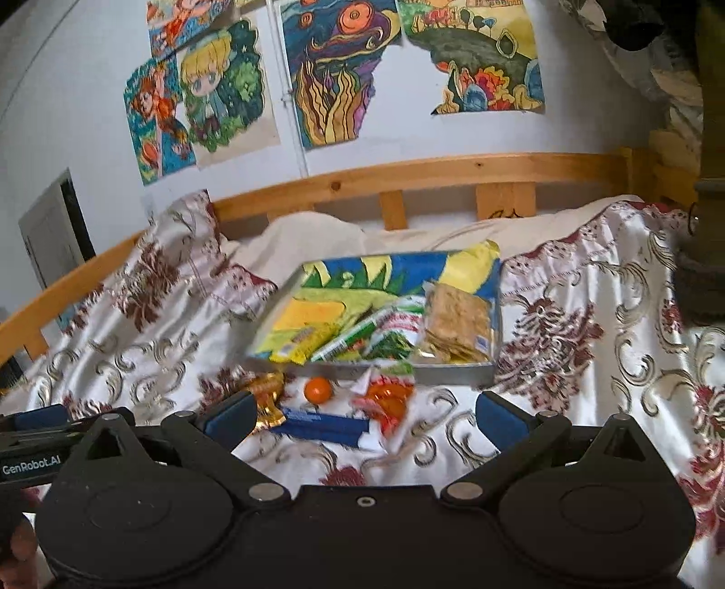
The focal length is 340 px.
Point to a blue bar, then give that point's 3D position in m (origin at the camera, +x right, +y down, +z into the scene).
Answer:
[324, 426], at (-0.045, 0.123, 0.350)

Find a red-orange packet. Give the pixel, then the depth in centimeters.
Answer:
[385, 400], 33.4 centimeters

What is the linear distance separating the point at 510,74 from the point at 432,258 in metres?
0.422

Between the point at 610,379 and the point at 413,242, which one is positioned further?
the point at 413,242

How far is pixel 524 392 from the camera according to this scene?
29.1 cm

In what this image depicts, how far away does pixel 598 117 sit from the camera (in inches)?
19.03

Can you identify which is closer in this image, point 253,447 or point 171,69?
point 253,447

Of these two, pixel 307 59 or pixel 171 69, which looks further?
pixel 171 69

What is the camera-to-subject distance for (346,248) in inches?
24.41

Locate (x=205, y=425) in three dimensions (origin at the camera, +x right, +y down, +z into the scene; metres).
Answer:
(-0.048, 0.033, 0.088)

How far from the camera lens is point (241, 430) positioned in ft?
0.352

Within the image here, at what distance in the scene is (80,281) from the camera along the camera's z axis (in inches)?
19.50

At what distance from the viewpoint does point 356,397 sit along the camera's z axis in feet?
1.268

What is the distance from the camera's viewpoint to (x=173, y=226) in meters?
0.577

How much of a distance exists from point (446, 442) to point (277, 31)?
82.7cm

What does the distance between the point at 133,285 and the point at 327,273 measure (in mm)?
350

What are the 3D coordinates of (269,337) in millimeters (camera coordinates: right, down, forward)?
(-153, 39, 522)

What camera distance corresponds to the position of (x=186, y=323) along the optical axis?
540mm

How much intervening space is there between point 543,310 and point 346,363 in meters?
0.257
